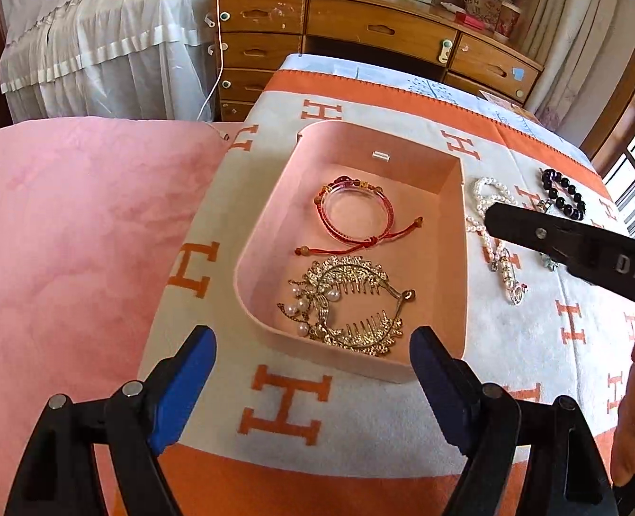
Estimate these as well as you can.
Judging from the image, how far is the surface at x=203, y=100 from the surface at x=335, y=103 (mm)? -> 972 mm
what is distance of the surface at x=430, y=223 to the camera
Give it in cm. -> 23.2 cm
